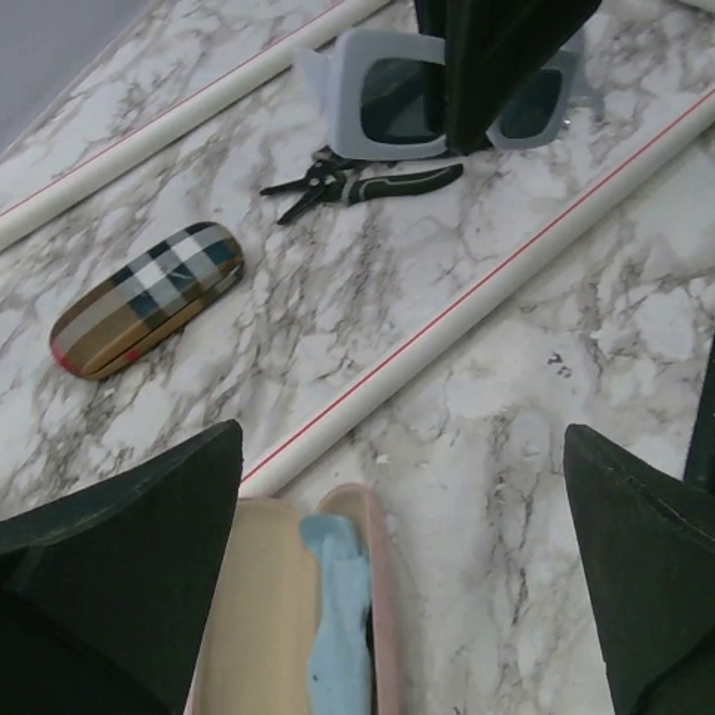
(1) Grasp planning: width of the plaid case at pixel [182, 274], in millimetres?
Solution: 60
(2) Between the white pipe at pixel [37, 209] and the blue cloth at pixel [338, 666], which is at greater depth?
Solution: white pipe
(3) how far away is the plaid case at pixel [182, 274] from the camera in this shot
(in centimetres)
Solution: 43.7
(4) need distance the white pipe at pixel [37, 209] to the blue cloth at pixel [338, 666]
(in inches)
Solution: 19.3
